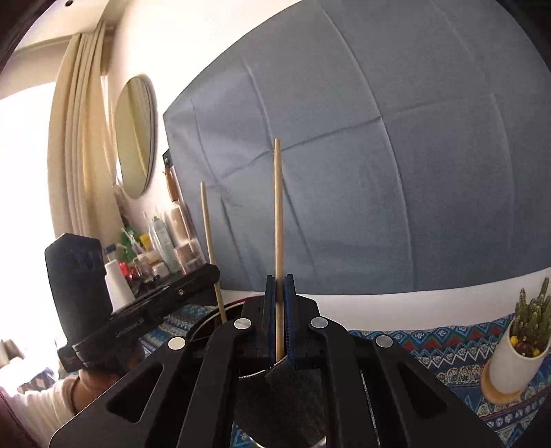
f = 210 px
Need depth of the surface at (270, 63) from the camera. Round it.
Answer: Close to 32 cm.
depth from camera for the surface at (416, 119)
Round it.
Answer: 23 cm, roughly.
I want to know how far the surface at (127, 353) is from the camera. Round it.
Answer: The camera is 13 cm from the surface at (127, 353).
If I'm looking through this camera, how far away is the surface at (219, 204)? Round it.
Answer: The surface at (219, 204) sits about 53 cm away.
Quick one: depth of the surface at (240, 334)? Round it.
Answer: It's roughly 7 cm from the lens.
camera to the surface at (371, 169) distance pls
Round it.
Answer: I'd say 30 cm.
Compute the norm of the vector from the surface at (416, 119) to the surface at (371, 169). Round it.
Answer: About 11 cm apart.
